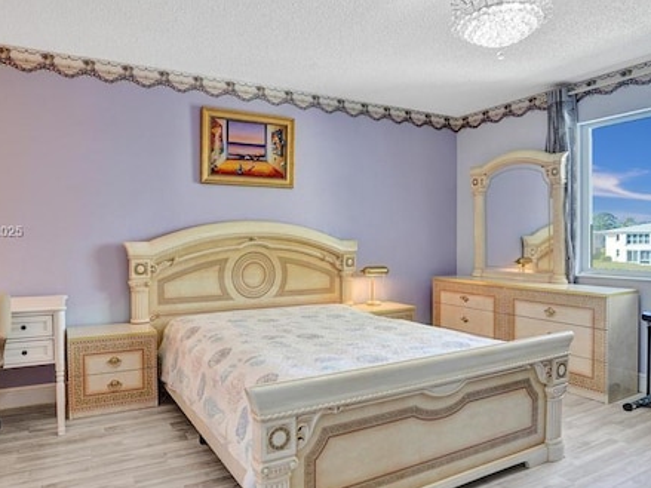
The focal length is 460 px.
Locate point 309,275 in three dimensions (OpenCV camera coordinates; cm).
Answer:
(-16, 29, 428)

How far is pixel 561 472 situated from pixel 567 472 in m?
0.03

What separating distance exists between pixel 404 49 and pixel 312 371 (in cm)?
245

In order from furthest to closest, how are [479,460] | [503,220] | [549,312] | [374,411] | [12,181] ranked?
1. [503,220]
2. [549,312]
3. [12,181]
4. [479,460]
5. [374,411]

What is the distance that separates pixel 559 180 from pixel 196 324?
3.35 metres

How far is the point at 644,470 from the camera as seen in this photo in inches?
99.5

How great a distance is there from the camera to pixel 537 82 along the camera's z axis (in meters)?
4.12

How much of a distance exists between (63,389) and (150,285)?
37.4 inches

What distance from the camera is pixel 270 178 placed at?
417cm

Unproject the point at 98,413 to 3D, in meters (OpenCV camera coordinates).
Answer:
(-1.59, 1.18, 3.13)

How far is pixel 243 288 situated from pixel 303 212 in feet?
3.15

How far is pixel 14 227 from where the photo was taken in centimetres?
321

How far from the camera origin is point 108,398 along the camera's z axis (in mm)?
3157

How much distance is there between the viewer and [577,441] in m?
2.88

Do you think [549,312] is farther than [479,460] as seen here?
Yes

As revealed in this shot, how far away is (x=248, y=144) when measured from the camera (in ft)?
13.3

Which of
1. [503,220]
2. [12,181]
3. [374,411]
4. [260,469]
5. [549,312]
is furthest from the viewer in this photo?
[503,220]

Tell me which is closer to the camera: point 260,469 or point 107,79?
point 260,469

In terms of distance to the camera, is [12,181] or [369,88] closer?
[12,181]

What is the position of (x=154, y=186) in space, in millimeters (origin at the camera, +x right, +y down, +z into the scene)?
(-1415, -481, 3689)

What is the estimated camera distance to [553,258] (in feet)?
13.9

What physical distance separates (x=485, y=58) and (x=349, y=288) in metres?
2.30

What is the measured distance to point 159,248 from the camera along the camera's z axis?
3.54m
